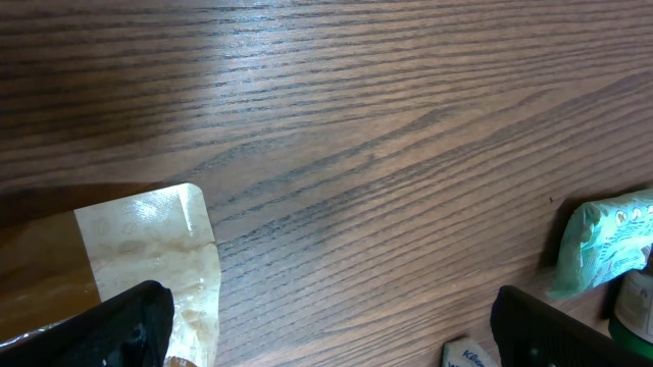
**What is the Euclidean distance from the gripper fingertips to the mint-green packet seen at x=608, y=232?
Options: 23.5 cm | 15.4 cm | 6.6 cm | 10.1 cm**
23.5 cm

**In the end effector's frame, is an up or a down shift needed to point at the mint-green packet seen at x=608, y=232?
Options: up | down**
down

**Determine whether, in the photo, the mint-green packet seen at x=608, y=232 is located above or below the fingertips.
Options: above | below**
above

